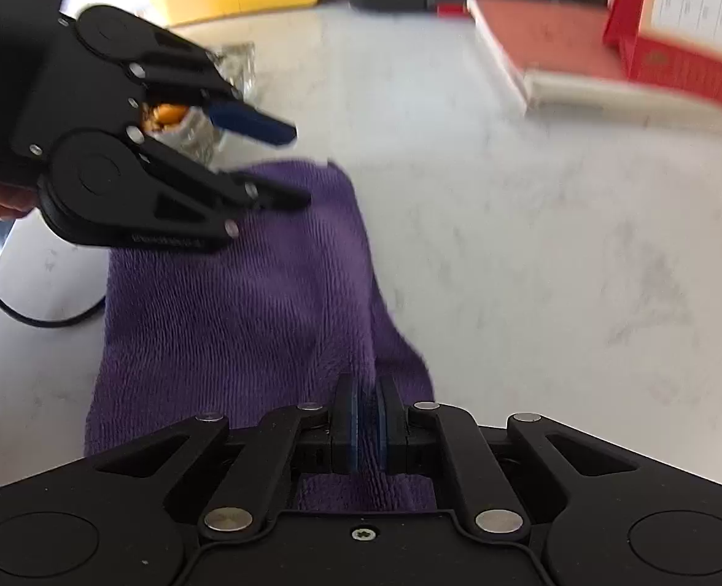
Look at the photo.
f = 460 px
Could you check which is nearer to the camera, the spot at pixel [528, 443] or the spot at pixel [177, 302]? Tell me briefly.
Answer:
The nearer one is the spot at pixel [528, 443].
Could you check which is nearer to the camera, the spot at pixel [458, 176] or the spot at pixel [336, 92]? Tell me briefly.
Answer:
The nearer one is the spot at pixel [458, 176].
Could you check which is nearer to the camera, the spot at pixel [314, 118] or the spot at pixel [237, 496]? Tell me briefly.
Answer:
The nearer one is the spot at pixel [237, 496].
